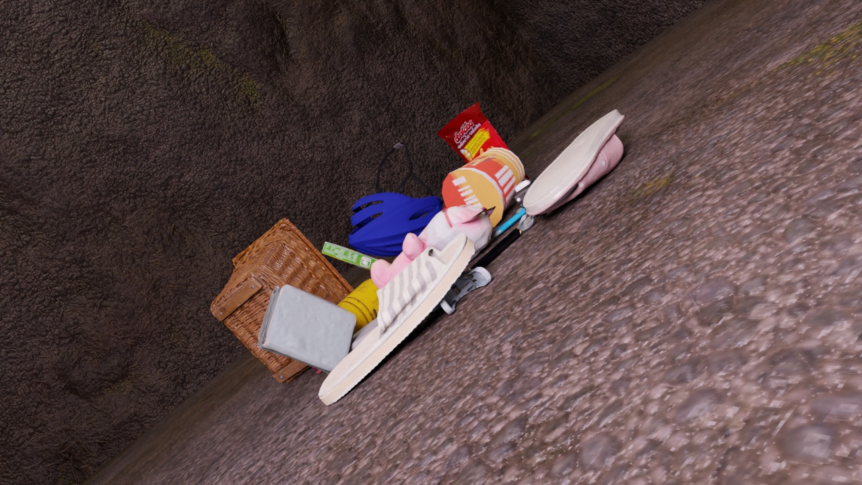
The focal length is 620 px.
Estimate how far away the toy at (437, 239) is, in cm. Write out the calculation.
Endpoints: (370, 268), (490, 222)
True size ~ 20.2 cm
Size in pixels = sqrt((490 - 370)**2 + (268 - 222)**2) = 129 px
Depth = focal length * true size / size in pixels = 620 * 20.2 / 129 = 97.1 cm
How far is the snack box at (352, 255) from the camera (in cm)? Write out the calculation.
Endpoints: (322, 246), (373, 263)
True size ~ 10.7 cm
Size in pixels = sqrt((373 - 322)**2 + (263 - 246)**2) = 54 px
Depth = focal length * true size / size in pixels = 620 * 10.7 / 54 = 122.9 cm
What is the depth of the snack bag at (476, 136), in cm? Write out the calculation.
Endpoints: (476, 102), (506, 149)
True size ~ 12.1 cm
Size in pixels = sqrt((506 - 476)**2 + (149 - 102)**2) = 56 px
Depth = focal length * true size / size in pixels = 620 * 12.1 / 56 = 134.0 cm
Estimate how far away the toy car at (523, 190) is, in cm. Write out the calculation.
Endpoints: (528, 179), (515, 202)
True size ~ 4.6 cm
Size in pixels = sqrt((528 - 515)**2 + (202 - 179)**2) = 26 px
Depth = focal length * true size / size in pixels = 620 * 4.6 / 26 = 109.7 cm
